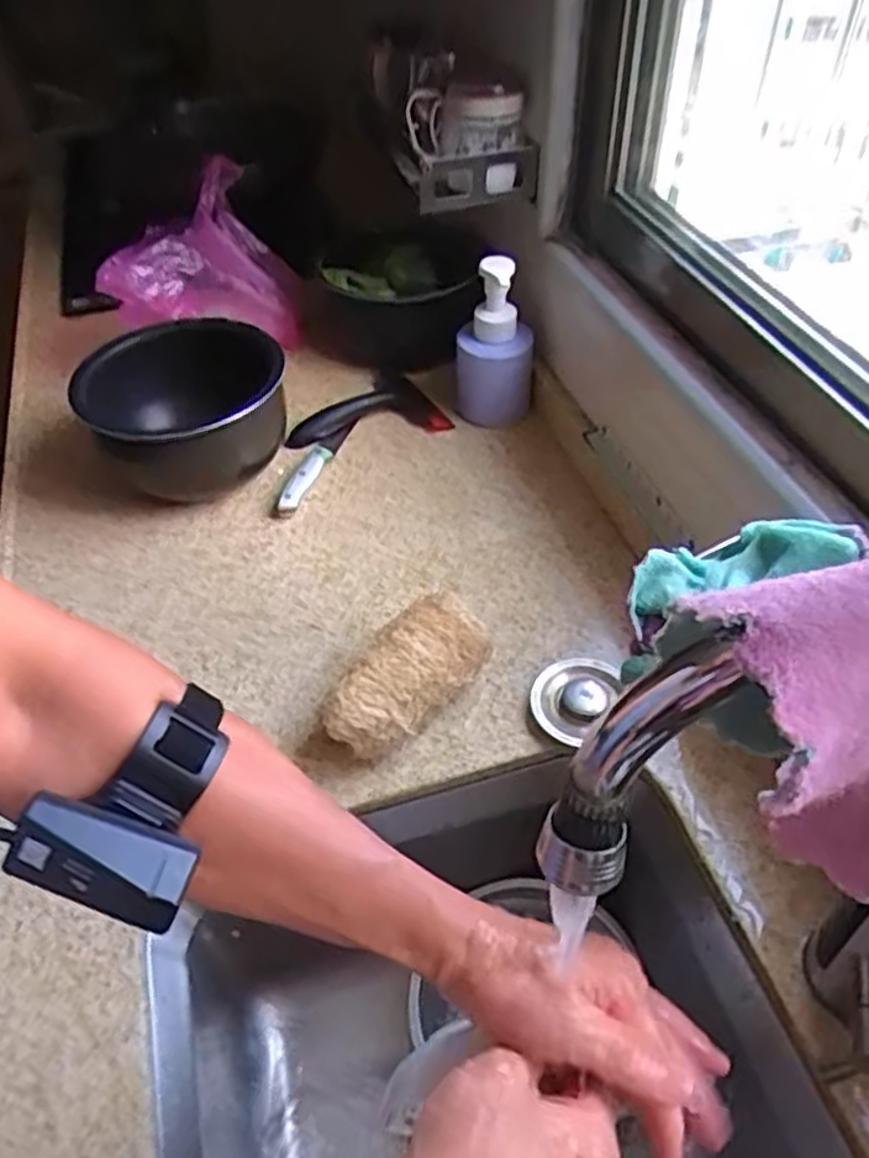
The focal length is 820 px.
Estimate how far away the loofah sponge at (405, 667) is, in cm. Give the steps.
Edges: (336, 744), (469, 611)
True span ≈ 14.7 cm
Span in the image = √((469 − 336)² + (744 − 611)²) = 188 px
Depth = focal length × true span ÷ span in the image = 820 × 14.7 ÷ 188 = 64.1 cm
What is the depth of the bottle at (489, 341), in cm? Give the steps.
Edges: (495, 254), (494, 428)
True span ≈ 18.6 cm
Span in the image = √((495 − 494)² + (428 − 254)²) = 174 px
Depth = focal length × true span ÷ span in the image = 820 × 18.6 ÷ 174 = 87.7 cm
